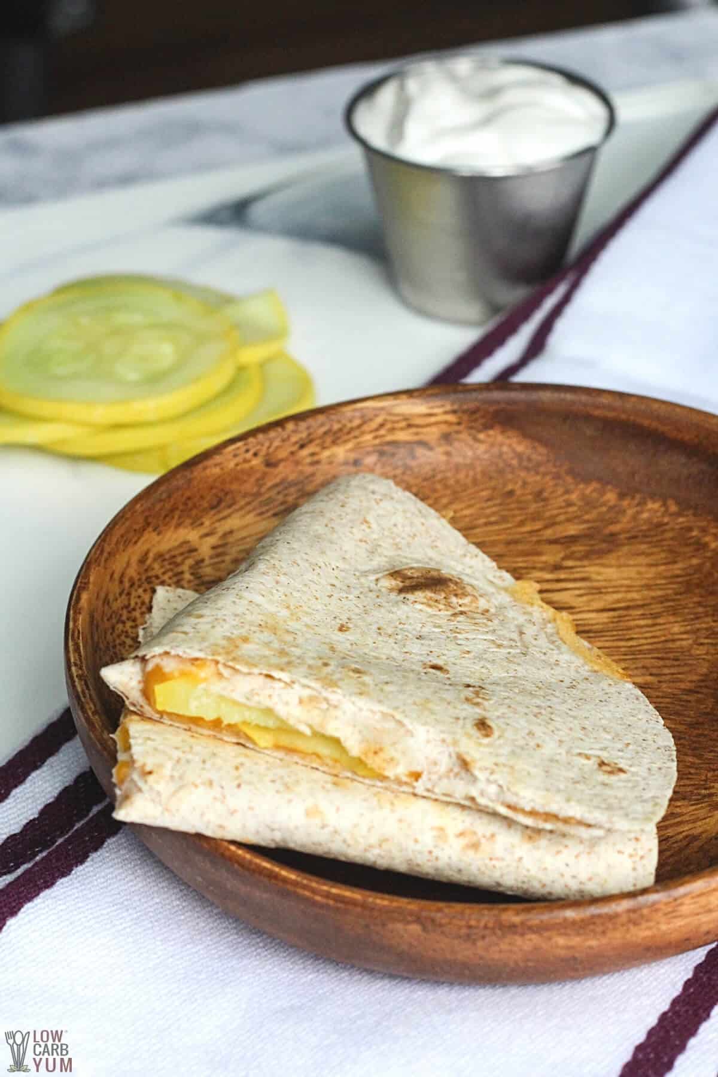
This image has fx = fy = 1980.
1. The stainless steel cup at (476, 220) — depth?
It's 47.7 cm away.
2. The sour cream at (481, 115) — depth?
It's 47.9 cm away.
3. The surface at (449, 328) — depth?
It's 50.7 cm away.
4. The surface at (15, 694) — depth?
It's 38.7 cm away.
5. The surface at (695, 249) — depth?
It's 50.5 cm away.
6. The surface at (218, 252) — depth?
It's 54.3 cm away.
